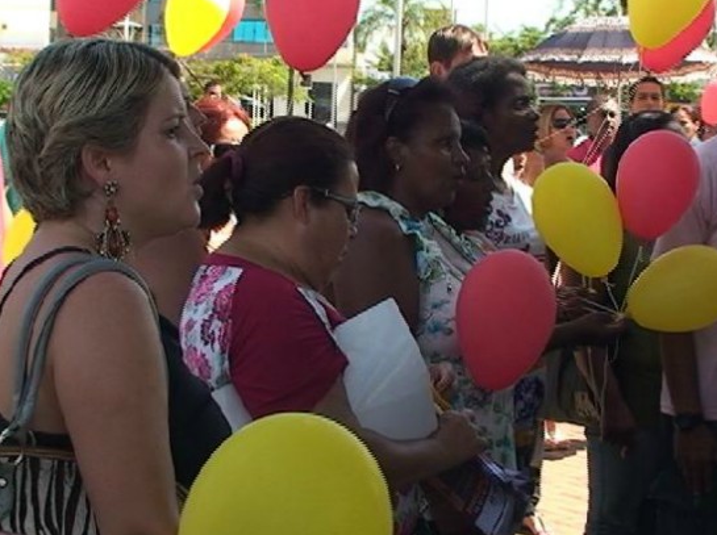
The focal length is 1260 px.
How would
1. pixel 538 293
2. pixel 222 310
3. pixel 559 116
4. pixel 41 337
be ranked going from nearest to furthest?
pixel 41 337, pixel 222 310, pixel 538 293, pixel 559 116

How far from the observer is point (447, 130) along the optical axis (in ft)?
10.4

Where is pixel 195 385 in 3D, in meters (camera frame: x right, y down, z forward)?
(-0.24, 0.17, 1.83)

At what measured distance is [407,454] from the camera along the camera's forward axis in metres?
2.17

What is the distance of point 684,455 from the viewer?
123 inches

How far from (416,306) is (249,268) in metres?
0.69

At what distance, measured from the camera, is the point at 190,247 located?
3.05 meters

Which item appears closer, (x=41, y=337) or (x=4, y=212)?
(x=41, y=337)

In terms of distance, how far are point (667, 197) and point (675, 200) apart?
2 centimetres

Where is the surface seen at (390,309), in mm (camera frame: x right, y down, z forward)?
(56, 74, 2225)

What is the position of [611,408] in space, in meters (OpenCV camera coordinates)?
(0.69, 0.38, 3.44)

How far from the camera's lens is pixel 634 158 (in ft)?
10.9

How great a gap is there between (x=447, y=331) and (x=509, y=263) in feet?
0.77

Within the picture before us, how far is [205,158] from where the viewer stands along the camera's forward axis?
205 centimetres

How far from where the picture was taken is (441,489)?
2.41 m

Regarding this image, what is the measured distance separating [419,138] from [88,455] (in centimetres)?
171

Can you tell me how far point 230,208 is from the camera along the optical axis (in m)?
2.54

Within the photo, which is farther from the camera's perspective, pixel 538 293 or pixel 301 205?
pixel 538 293

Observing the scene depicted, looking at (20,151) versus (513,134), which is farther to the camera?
(513,134)

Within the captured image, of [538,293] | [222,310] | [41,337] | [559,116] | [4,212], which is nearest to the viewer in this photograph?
[41,337]

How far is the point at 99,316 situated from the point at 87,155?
0.28 metres

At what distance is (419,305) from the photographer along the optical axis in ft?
9.67

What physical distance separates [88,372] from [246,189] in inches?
36.8
